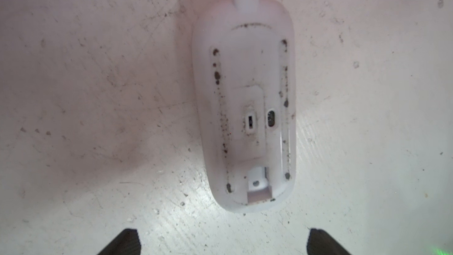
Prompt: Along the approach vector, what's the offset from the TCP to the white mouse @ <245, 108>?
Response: 3.5 centimeters

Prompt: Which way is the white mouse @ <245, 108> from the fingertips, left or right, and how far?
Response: 1.2 centimeters to the right

